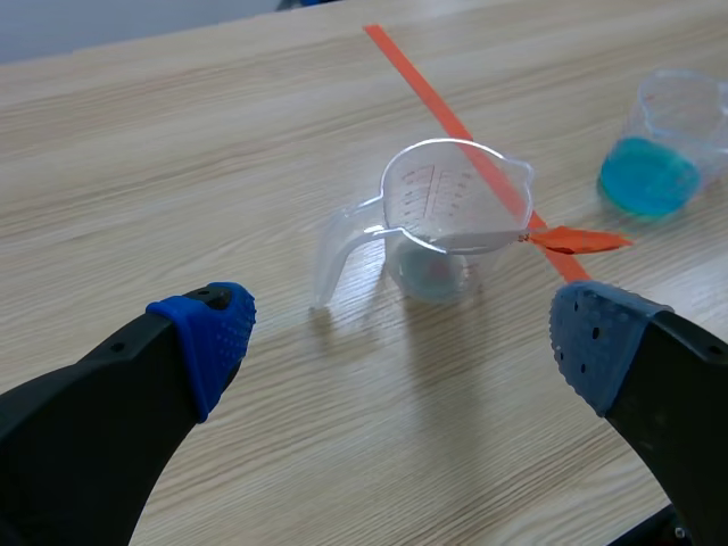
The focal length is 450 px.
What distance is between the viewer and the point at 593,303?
0.327ft

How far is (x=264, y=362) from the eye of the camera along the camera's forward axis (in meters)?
0.30

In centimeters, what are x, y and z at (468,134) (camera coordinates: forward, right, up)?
(42.6, 9.5, 14.1)

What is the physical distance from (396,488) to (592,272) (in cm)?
22.3

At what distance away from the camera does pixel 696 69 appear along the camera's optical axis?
19.83 inches

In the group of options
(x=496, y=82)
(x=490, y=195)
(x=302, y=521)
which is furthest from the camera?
(x=496, y=82)

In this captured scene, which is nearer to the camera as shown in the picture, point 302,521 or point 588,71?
point 302,521

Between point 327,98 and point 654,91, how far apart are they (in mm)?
288

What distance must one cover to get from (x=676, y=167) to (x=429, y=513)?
0.30 m

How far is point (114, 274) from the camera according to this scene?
12.82 inches

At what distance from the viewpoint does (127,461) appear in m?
0.08

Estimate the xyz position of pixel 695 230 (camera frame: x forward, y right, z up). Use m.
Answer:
(0.378, 0.280, 0.044)

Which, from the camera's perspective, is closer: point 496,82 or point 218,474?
point 218,474

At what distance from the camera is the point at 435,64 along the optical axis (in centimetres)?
48.3

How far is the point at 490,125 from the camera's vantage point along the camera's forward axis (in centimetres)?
43.5

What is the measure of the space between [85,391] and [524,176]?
0.26m

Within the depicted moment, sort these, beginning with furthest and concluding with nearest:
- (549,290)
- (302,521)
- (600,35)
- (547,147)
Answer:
(600,35)
(547,147)
(549,290)
(302,521)

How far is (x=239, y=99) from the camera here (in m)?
0.43

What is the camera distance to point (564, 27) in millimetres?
538

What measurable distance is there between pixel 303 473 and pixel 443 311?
14.4 centimetres

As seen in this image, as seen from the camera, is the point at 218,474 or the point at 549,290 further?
the point at 549,290

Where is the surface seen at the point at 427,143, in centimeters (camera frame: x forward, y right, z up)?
(29.3, 3.8, 9.1)

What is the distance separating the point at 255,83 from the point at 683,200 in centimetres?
40.5
